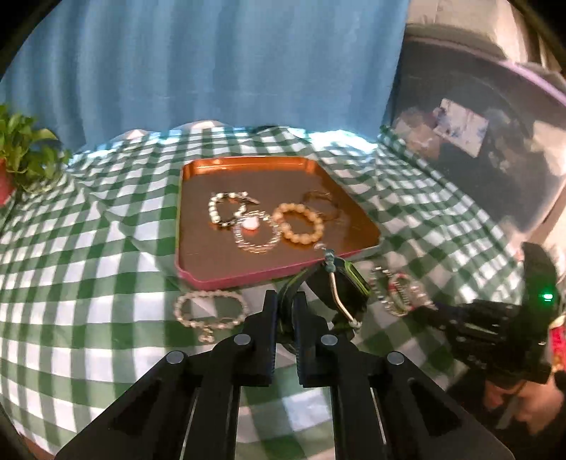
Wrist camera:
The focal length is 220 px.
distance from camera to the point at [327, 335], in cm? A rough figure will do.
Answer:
7 cm.
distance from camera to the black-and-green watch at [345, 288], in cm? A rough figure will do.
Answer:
12 cm.
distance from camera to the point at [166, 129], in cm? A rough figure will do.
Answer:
44 cm.
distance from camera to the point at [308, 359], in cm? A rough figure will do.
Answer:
7 cm.
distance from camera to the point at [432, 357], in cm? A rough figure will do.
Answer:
16 cm.
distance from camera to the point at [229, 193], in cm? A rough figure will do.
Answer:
30 cm.
